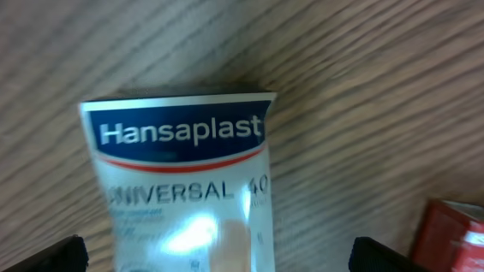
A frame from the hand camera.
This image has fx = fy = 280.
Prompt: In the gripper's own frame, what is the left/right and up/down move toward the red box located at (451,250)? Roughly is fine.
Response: In the tool frame, pointing the fingers straight at the red box located at (451,250) calls for a shift of 13 centimeters right and 4 centimeters down.

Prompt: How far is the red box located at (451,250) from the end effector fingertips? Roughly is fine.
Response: Around 14 centimeters to the red box located at (451,250).

